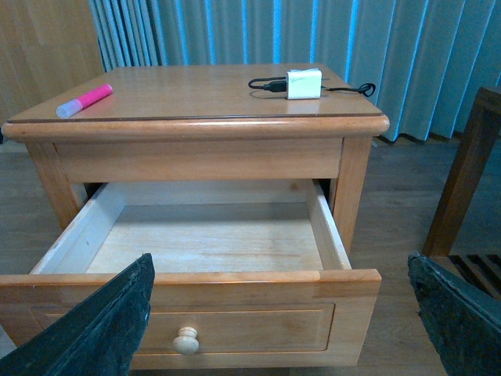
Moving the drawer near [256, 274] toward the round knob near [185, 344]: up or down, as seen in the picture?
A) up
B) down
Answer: B) down
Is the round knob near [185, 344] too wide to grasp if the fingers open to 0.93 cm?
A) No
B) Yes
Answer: B) Yes
